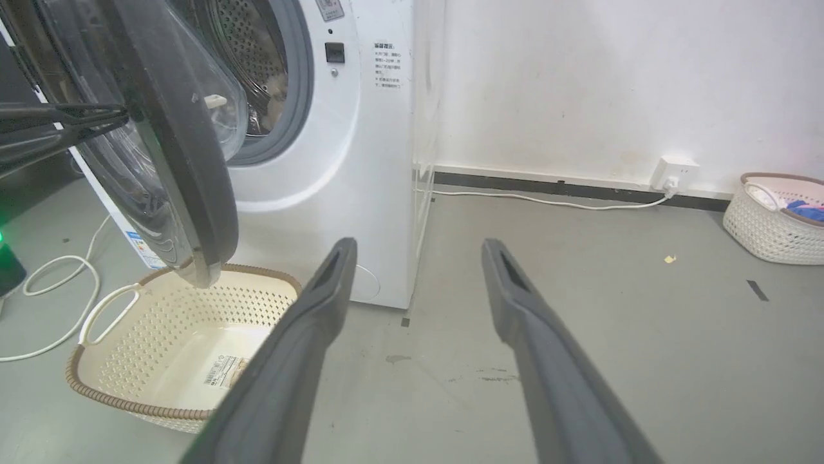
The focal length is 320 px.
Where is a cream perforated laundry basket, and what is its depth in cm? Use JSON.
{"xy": [161, 365], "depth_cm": 55.0}
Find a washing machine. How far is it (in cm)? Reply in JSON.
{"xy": [267, 160], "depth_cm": 49.4}
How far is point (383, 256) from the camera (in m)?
0.55
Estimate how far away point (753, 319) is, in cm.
65.1
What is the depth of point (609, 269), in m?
0.77
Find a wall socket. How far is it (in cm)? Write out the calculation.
Pixel: (676, 166)
Edges: (655, 171), (696, 176)
Size in the image = √((696 − 655)² + (176 − 171)²) = 41 px
Actual size ≈ 11.4 cm
Distance from the camera = focal length × actual size ÷ size in the image = 320 × 11.4 ÷ 41 = 89.0 cm
